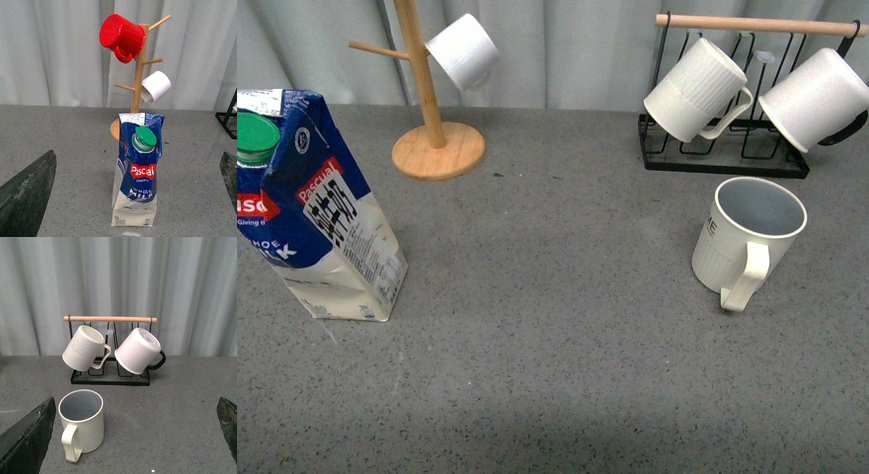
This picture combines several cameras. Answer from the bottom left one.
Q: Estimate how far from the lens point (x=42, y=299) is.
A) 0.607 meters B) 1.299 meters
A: A) 0.607 meters
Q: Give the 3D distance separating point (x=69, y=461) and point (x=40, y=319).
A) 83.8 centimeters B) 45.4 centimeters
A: B) 45.4 centimeters
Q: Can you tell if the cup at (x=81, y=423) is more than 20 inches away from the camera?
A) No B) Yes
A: A) No
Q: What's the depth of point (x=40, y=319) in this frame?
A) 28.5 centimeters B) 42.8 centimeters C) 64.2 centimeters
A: C) 64.2 centimeters
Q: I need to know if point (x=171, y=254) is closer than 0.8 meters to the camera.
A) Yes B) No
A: A) Yes
